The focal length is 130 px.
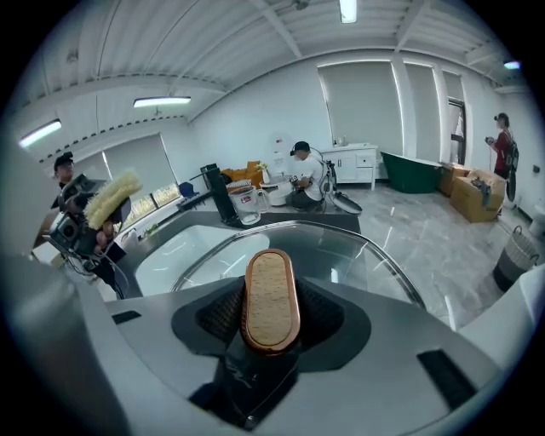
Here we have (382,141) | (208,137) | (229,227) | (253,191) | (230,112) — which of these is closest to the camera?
(253,191)

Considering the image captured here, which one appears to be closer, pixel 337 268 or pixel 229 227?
pixel 337 268

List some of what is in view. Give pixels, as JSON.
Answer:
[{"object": "handle", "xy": [270, 298]}]

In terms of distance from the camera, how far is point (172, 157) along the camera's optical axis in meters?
3.194

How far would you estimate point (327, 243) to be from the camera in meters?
0.221

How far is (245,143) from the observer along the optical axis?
3014mm

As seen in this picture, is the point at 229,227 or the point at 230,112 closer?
the point at 229,227

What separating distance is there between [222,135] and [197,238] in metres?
3.758

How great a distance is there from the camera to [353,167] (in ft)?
6.377

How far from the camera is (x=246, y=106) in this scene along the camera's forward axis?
2494 mm

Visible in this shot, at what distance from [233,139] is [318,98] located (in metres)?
2.277

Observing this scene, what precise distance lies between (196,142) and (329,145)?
406.6 cm

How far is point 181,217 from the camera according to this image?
62.3cm

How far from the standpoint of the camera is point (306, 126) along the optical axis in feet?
7.523

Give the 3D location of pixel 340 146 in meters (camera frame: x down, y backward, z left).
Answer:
(-1.178, -1.923, -1.169)

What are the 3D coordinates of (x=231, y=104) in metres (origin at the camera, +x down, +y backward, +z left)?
(-2.810, -2.583, 1.046)

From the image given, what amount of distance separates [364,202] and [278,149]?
1975 mm

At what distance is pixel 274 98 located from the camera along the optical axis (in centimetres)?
220.5
